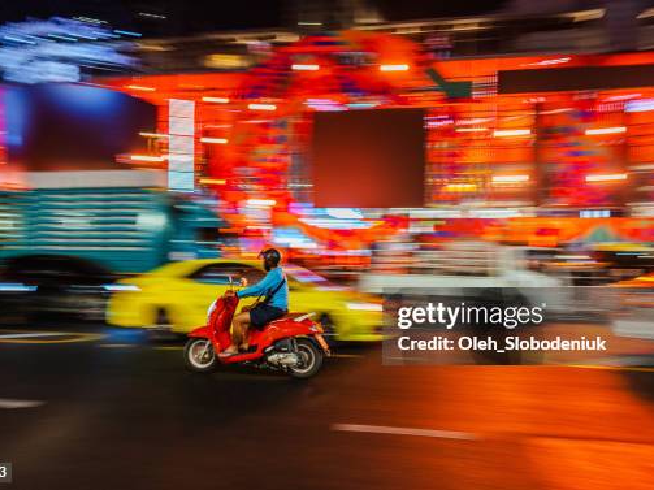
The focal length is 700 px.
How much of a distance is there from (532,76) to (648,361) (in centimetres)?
646

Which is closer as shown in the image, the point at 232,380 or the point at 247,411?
the point at 247,411

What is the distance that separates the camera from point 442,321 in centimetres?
1032

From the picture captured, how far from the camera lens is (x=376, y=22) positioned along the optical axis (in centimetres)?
1802

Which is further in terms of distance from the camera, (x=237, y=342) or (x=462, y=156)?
(x=462, y=156)

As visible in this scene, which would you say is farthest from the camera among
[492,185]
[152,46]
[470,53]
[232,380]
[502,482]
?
[152,46]

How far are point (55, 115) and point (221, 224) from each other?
11.6ft

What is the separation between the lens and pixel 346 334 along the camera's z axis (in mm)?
9673

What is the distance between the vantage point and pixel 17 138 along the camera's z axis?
12.6 meters

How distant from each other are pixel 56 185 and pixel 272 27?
1451 centimetres

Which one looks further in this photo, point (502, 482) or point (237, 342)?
point (237, 342)

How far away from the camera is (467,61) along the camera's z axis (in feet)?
56.3

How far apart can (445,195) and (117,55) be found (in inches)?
654

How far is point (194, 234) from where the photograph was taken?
1243cm

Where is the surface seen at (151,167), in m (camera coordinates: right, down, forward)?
(-3.06, -1.36, 12.16)

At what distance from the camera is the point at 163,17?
892 inches

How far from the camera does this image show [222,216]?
501 inches

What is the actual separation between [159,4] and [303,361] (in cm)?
1983

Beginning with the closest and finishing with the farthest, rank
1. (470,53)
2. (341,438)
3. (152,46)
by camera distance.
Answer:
(341,438)
(470,53)
(152,46)

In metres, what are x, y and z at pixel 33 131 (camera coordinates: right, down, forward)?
(-5.28, -2.03, 12.51)

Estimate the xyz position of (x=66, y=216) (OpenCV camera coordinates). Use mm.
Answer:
(-4719, -519, 12636)

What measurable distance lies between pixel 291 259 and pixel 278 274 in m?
5.14

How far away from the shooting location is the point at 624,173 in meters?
12.8
